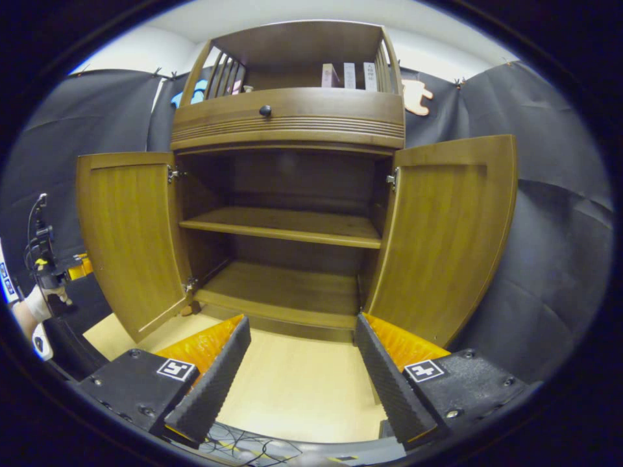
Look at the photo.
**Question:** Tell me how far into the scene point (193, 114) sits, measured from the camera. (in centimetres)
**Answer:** 38.1

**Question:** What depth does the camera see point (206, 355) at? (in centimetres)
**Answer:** 8.4

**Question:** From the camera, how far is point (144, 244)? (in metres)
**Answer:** 0.385

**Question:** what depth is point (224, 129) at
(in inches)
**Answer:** 15.5

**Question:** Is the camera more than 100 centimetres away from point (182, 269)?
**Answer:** No.

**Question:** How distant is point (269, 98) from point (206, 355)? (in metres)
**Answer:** 0.506

